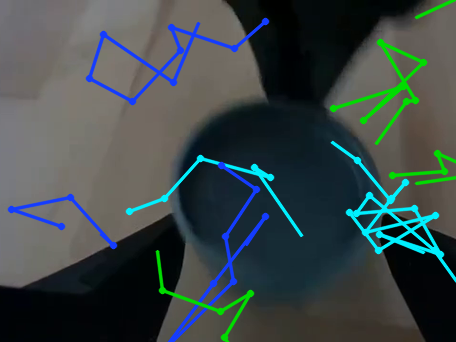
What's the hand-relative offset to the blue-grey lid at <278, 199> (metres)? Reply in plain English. 0.005 m left, 0.014 m up and 0.006 m back to reach the blue-grey lid at <278, 199>.
